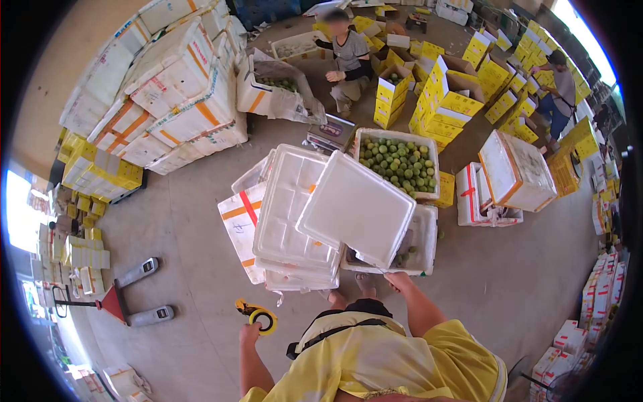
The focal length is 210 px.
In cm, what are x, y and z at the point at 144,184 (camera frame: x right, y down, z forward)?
(-180.9, -14.9, 151.1)

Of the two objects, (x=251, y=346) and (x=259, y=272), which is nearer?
(x=251, y=346)

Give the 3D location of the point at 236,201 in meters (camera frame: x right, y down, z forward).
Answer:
(-0.514, 0.018, 1.168)

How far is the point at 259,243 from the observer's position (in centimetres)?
95.7

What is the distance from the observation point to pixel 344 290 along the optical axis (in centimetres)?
128.6

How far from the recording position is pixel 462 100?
78.4cm

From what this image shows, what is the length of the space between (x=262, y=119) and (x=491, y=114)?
2.170 metres

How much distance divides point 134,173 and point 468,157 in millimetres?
3408

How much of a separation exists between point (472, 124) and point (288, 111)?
6.430ft

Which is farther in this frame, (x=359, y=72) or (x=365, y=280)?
(x=359, y=72)

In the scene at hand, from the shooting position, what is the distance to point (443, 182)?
4.283 feet

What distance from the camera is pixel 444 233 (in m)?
1.298

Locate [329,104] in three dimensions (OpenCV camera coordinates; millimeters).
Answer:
(64, -759, 1523)

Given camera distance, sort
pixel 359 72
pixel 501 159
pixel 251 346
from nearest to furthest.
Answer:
pixel 251 346 → pixel 501 159 → pixel 359 72

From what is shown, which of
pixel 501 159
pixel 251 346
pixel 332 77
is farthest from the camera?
pixel 332 77

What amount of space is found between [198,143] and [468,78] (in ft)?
6.112

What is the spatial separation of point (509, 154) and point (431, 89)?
0.635 metres

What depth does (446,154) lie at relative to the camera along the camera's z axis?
62.67 inches

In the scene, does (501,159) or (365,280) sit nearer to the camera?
(501,159)

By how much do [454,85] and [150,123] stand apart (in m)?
1.832

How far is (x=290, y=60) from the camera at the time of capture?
155.8 centimetres

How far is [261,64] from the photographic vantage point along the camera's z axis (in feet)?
4.303

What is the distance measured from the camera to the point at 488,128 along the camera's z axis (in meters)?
1.650
